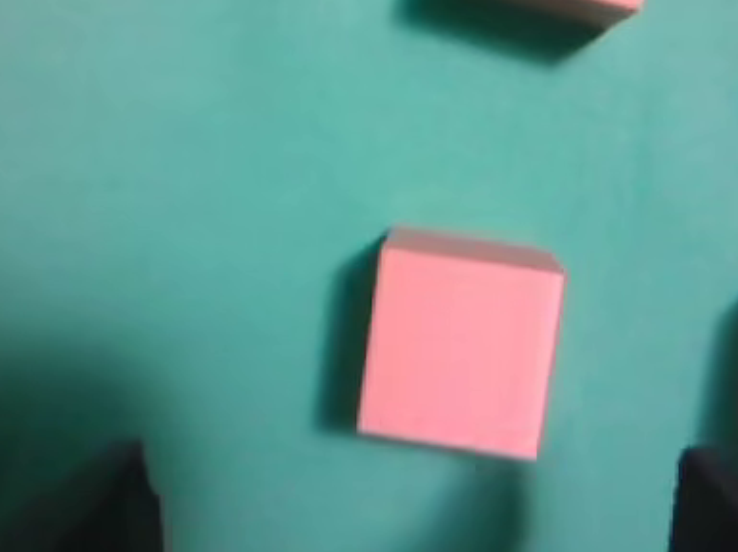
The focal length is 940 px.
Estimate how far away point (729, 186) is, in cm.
17.5
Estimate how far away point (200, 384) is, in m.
0.183
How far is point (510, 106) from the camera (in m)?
0.175
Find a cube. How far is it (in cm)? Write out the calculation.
Location: (462, 336)
Opposite edges: (371, 330), (553, 357)
Span in the image = √((553 − 371)² + (357 − 330)²) = 184 px
True span ≈ 3.0 cm
Distance = focal length × true span / span in the image = 940 × 3.0 / 184 = 15.3 cm
